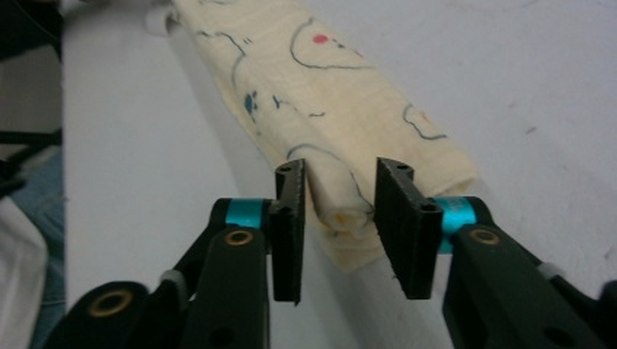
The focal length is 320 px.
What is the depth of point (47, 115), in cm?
155.2
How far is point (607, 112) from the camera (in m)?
0.124
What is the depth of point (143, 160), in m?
0.192
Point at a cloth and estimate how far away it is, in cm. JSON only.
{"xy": [320, 109], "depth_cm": 13.7}
